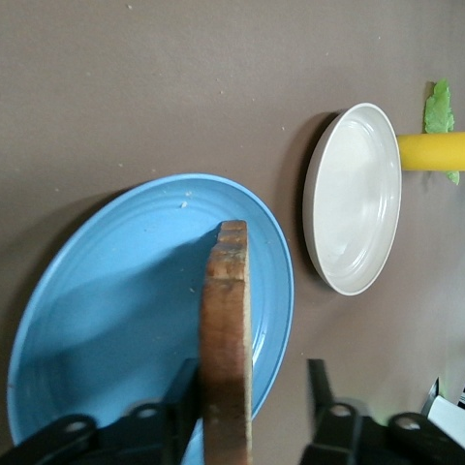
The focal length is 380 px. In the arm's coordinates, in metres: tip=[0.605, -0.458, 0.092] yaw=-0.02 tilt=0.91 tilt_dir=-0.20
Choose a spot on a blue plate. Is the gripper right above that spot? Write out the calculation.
Blue plate: pixel (108, 331)
Spot straight below the gripper: (139, 323)
Gap right in the picture: about -0.019 m
Gap up in the picture: about 0.003 m
Picture right, in the arm's axes = (cos(yaw), sin(yaw)) = (cos(-0.02), sin(-0.02)) = (1.000, -0.020)
Picture up, in the arm's axes = (-sin(yaw), cos(yaw)) = (0.020, 1.000)
Move = gap right * picture right + gap up * picture up = -0.019 * (1.000, -0.020) + 0.003 * (0.020, 1.000) = (-0.019, 0.003) m
Target = tip + move = (0.605, -0.458) + (-0.019, 0.003) = (0.586, -0.455) m
Distance to move = sqrt((-0.019)^2 + 0.003^2) = 0.019 m
Lined up (within 0.02 m)? 0.019 < 0.02, so yes
